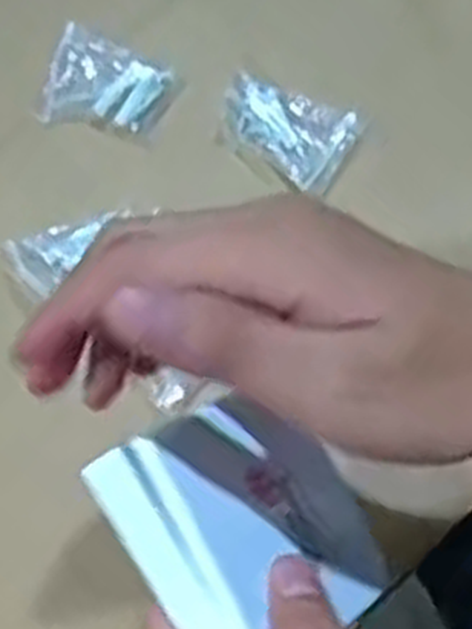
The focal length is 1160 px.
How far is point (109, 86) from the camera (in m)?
0.523
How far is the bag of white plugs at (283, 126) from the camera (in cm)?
52.4
